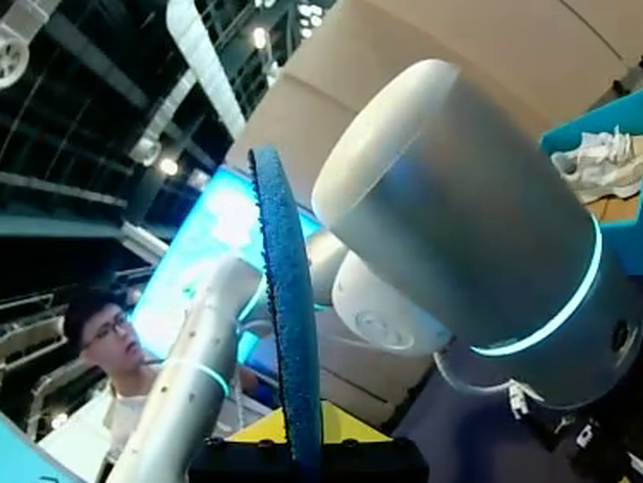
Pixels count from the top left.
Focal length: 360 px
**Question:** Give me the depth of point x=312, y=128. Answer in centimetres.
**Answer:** 204.7 centimetres

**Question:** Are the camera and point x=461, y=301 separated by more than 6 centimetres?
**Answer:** yes

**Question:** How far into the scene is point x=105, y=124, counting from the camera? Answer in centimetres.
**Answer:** 514.0 centimetres

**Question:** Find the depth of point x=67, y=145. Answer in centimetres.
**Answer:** 451.9 centimetres

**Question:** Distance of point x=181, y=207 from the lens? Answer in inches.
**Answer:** 278.1 inches

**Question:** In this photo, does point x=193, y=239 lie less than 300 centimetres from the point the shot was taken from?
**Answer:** yes

